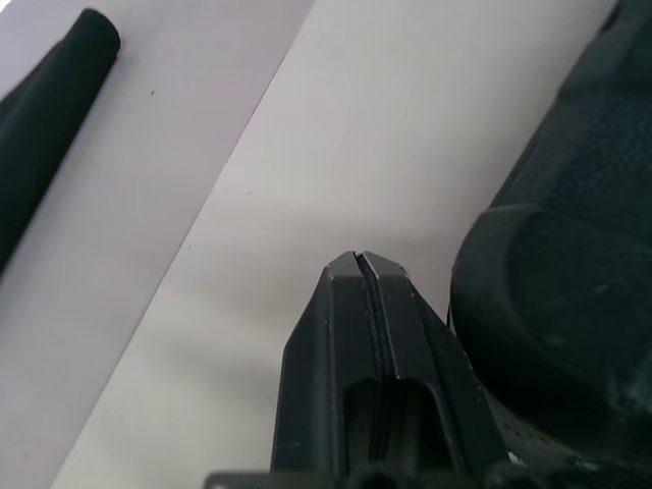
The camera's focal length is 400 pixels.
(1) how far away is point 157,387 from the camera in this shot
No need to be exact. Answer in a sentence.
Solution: The depth of point 157,387 is 127 mm.
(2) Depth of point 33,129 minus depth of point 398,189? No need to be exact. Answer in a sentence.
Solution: Point 33,129 sits deeper in the scene than point 398,189, by 90 mm.
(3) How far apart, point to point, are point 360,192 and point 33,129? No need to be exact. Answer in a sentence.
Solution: As the crow flies, point 360,192 to point 33,129 is 195 mm.
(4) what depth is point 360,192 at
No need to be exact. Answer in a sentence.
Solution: The camera depth at point 360,192 is 130 mm.
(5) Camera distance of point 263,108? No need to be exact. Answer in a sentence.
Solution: The camera sees point 263,108 at a depth of 171 mm.
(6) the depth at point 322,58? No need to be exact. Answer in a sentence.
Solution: In camera coordinates, point 322,58 has a depth of 171 mm.
